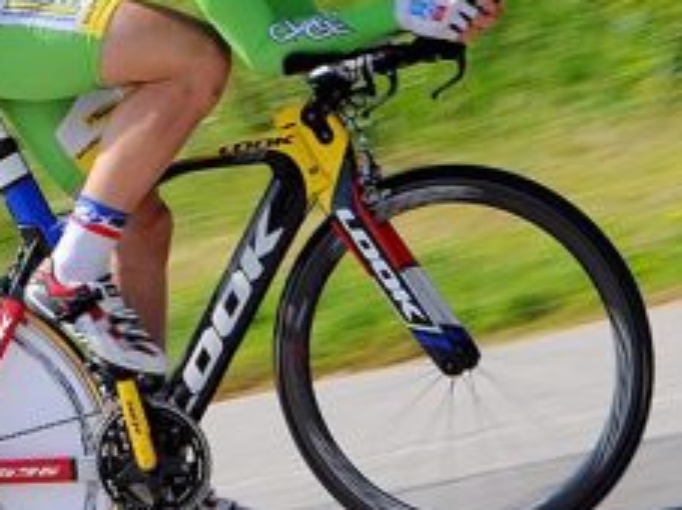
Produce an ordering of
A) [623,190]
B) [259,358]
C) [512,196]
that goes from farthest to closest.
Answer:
[623,190]
[259,358]
[512,196]

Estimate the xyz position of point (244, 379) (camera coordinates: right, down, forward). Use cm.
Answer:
(-28, 37, 1696)

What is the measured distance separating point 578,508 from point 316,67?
1068 millimetres

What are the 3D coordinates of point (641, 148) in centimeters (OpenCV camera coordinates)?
(118, -42, 2256)

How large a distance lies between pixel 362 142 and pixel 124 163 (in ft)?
1.71

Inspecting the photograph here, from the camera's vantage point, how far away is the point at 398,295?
11.9 m

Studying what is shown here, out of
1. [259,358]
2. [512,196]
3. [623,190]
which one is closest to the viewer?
[512,196]

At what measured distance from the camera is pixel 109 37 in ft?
38.3

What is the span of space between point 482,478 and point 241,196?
8861 millimetres

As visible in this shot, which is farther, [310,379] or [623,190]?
[623,190]

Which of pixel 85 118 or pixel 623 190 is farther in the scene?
pixel 623 190

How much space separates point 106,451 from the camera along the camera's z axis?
11.9m

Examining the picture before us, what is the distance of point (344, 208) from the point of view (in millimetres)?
11807

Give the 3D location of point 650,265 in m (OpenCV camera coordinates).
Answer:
(0.97, 0.03, 17.92)

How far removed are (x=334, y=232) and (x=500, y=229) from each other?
39 centimetres

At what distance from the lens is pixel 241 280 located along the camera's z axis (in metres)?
12.1

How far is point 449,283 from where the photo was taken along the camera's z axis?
42.7ft

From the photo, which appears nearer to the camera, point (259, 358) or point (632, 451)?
point (632, 451)

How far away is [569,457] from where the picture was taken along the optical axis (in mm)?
11853

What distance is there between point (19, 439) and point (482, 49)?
1333 centimetres

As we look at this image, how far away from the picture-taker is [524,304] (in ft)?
41.4

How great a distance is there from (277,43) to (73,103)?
1.04m

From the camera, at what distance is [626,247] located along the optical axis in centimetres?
1876
